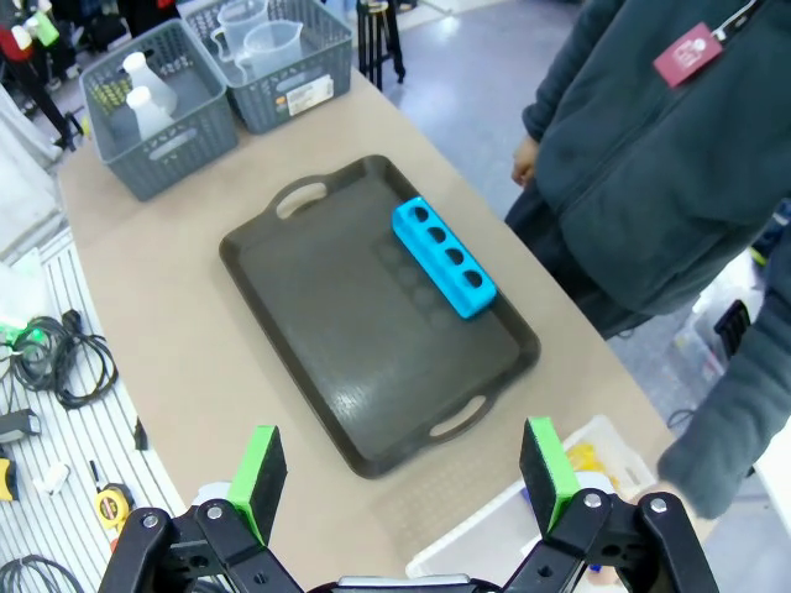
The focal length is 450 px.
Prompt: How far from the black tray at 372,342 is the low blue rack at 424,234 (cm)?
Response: roughly 15.5 cm

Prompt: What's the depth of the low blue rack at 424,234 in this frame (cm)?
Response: roughly 57.2 cm

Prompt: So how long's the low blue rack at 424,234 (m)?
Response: roughly 0.173 m

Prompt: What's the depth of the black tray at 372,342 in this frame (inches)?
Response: roughly 22.8 in

